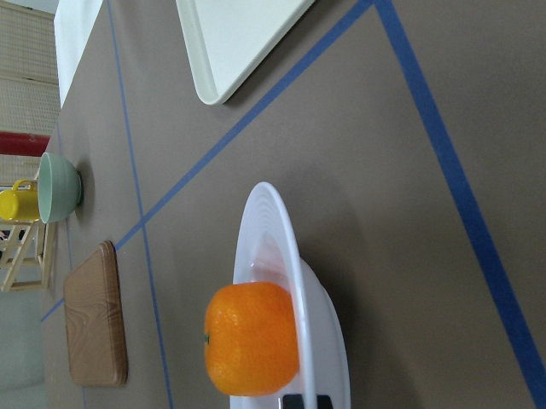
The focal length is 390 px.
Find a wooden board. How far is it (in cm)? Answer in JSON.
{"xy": [95, 334], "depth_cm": 63.2}
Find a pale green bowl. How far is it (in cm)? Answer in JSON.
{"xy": [60, 181], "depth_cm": 70.6}
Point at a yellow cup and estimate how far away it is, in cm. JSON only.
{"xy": [18, 202], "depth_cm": 83.5}
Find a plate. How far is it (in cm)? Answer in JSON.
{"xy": [268, 255], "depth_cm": 26.3}
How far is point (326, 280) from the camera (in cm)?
26.6
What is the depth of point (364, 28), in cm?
24.3
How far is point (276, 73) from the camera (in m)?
0.308
